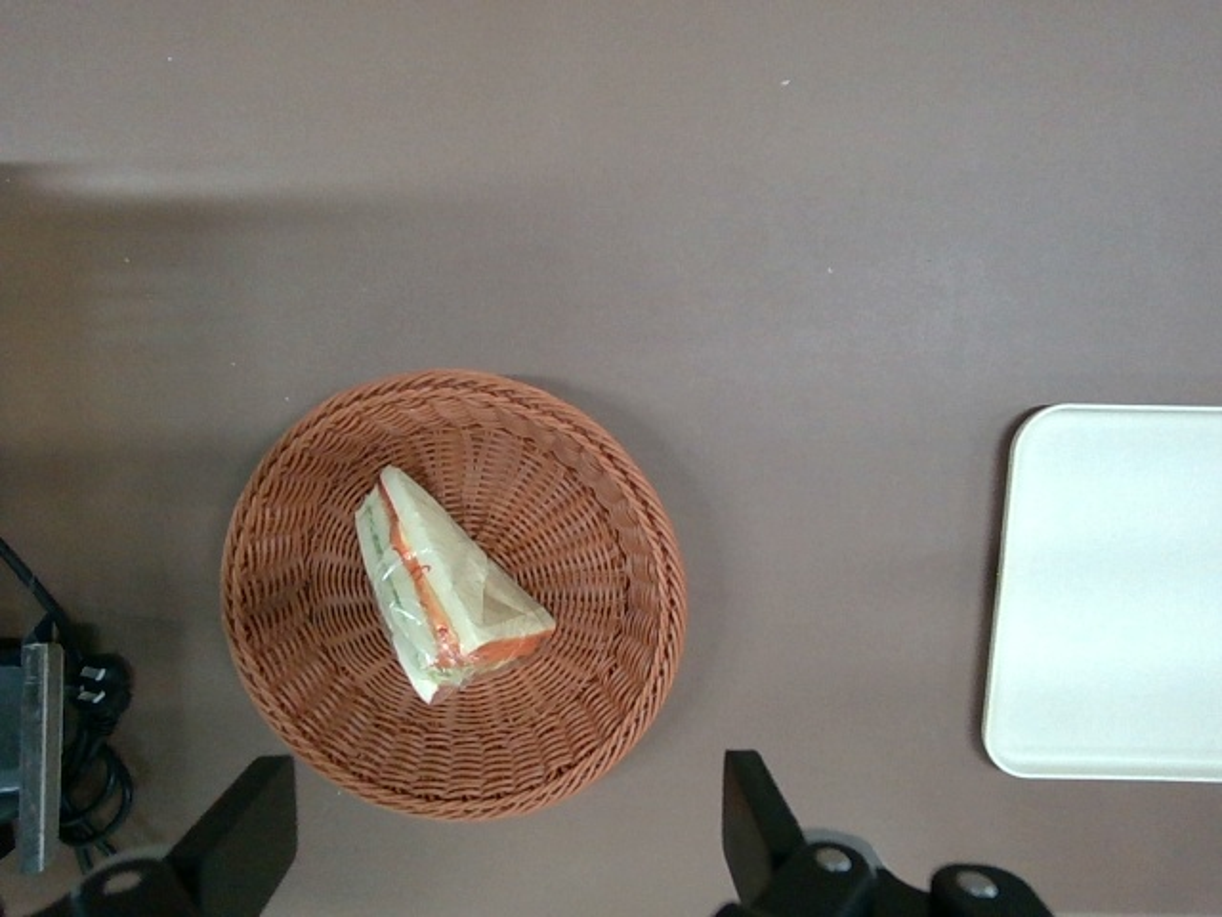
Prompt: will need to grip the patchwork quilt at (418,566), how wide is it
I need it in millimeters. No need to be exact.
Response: can't see any patchwork quilt

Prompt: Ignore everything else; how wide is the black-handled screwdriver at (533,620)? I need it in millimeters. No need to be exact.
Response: not in frame

